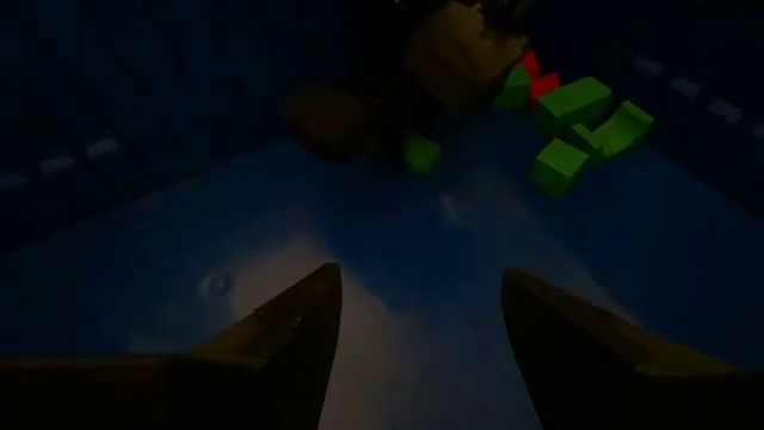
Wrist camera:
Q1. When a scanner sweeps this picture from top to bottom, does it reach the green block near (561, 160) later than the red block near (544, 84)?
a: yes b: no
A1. a

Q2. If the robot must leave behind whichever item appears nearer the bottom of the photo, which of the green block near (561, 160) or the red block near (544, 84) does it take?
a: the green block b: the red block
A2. b

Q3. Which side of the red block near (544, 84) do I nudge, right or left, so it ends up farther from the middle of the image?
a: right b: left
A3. b

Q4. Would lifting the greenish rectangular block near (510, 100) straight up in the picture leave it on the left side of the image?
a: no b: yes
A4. a

